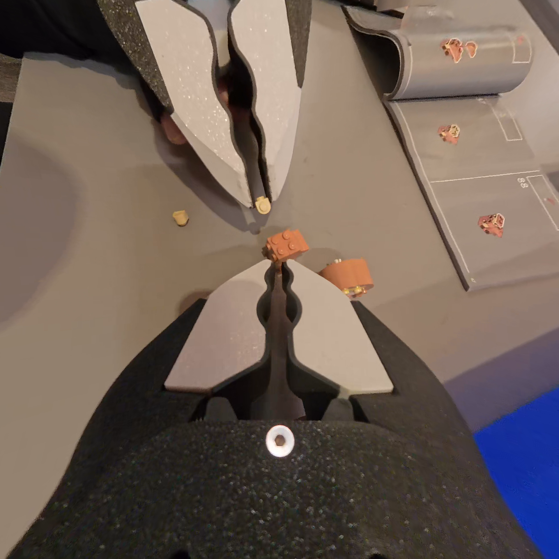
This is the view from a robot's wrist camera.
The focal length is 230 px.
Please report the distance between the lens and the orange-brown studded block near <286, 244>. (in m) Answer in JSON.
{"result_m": 0.16}
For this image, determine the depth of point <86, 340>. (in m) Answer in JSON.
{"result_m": 0.14}
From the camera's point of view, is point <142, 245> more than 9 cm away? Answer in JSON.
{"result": true}
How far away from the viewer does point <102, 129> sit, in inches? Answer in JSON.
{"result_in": 7}
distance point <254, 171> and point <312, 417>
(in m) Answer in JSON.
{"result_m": 0.18}
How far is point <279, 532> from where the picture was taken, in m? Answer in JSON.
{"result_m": 0.04}
